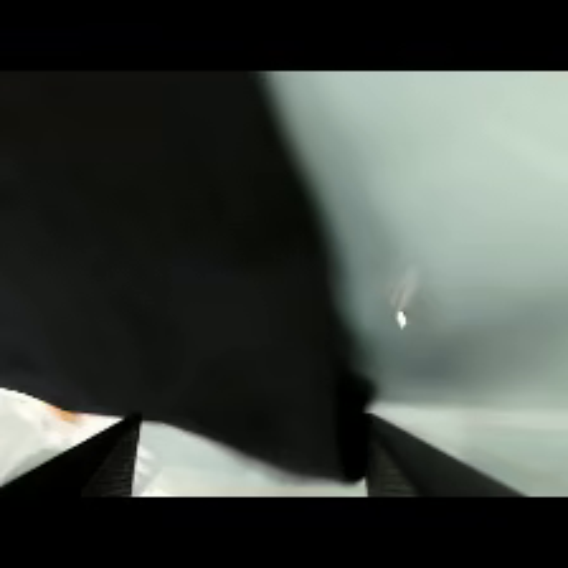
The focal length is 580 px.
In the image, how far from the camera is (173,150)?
0.156 meters

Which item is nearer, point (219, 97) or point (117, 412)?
point (219, 97)

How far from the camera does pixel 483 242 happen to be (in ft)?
0.430

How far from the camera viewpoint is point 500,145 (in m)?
0.116

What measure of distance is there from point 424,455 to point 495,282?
5.1 centimetres

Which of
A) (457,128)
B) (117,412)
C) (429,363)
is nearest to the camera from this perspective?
(457,128)

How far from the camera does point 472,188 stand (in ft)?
0.408

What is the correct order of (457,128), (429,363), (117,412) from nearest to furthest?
(457,128), (429,363), (117,412)

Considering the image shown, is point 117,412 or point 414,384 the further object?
point 117,412

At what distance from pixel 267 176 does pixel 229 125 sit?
0.61 inches

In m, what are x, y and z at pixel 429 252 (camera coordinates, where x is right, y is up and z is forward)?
(0.044, 0.015, 0.140)

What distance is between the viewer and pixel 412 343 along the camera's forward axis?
0.527ft

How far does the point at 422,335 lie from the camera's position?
0.157 metres

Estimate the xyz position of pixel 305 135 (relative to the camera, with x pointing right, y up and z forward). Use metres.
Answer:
(0.014, 0.042, 0.136)

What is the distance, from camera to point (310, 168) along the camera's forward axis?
140 mm

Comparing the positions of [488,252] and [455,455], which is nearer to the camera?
[488,252]

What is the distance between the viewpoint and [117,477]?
6.63 inches

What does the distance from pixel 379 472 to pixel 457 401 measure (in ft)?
0.108

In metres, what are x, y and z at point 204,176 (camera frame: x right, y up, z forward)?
(-0.011, 0.037, 0.156)

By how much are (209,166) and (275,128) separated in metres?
0.023

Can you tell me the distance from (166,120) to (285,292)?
58mm

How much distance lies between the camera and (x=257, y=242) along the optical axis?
0.162 metres
